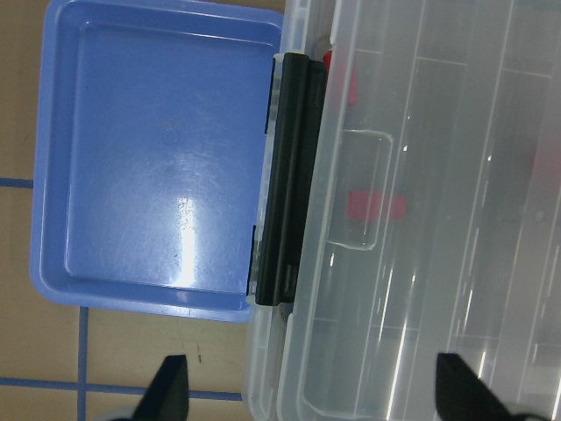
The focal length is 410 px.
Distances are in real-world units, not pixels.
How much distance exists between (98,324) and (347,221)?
13.25 inches

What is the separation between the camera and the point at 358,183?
0.305 metres

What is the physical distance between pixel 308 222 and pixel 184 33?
274mm

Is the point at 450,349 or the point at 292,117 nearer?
the point at 292,117

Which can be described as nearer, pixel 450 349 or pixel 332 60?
pixel 332 60

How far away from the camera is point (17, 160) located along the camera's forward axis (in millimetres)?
452

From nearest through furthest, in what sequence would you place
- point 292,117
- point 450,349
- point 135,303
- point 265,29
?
1. point 292,117
2. point 450,349
3. point 265,29
4. point 135,303

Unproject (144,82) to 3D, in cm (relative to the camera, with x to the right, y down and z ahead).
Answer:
(-15.4, -14.1, 44.6)

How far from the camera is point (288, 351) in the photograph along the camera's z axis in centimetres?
31.1

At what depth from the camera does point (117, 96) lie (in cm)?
44.7

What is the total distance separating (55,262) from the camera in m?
0.454

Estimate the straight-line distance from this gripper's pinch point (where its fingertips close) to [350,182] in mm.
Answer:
167

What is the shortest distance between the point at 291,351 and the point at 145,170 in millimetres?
265

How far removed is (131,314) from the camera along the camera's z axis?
472 mm

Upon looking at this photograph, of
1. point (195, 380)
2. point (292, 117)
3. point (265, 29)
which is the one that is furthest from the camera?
point (195, 380)

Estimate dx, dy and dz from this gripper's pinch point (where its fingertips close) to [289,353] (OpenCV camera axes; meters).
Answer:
(-0.008, 0.052, 0.151)

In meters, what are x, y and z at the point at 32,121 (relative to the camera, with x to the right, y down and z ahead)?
(-0.279, -0.098, 0.449)

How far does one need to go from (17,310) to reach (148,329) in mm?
153

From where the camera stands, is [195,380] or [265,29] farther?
[195,380]

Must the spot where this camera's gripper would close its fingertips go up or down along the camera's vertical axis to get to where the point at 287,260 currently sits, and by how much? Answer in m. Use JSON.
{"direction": "up", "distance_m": 0.022}

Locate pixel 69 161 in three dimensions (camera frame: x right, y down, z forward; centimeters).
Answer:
(-23.9, -5.4, 45.1)

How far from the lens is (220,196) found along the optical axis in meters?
0.460

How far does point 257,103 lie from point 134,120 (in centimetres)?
13.7

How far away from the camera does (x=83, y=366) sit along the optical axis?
479 mm

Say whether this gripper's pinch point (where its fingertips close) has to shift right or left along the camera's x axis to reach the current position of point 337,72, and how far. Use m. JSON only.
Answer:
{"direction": "right", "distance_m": 0.026}

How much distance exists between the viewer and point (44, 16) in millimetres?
438

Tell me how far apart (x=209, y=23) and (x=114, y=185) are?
0.205m
